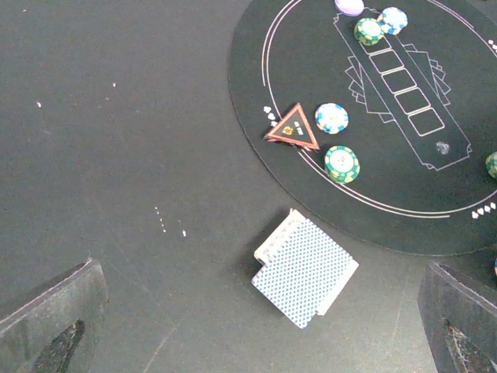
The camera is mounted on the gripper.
(1) How do I get the green chip seen at column 342, row 164 to the location of the purple disc seen at column 349, row 4? Answer in camera directions: left/right, up/down, forward/back. Measure in centimetres.
Solution: right: 4.3; up: 24.8; forward: 13.0
(2) Looking at this image, is the green chip seen at column 342, row 164 narrow enough for a gripper whose fingers open to 3 cm? (Y/N)
Solution: N
(3) Image-space vertical direction needed to move the purple disc onto the blue-white chip seen at column 332, row 118: up or down?
Solution: down
(4) In this wrist photo, which way must the blue-white chip seen at column 332, row 118 be shifted sideways to sit at the horizontal centre?
Solution: left
(5) Assess: is the blue-white chip seen at column 332, row 118 narrow enough for a finger spread of 8 cm? (Y/N)
Solution: Y
